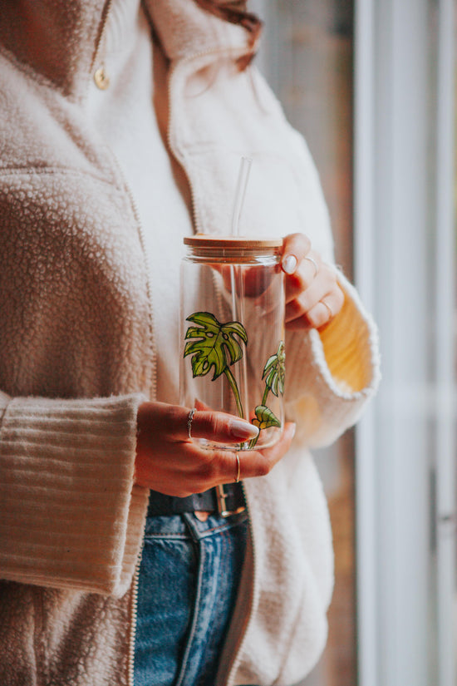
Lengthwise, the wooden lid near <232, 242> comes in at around 0.06 metres.
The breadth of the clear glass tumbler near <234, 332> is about 0.07 metres.
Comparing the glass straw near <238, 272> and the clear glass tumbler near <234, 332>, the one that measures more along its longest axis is the glass straw.
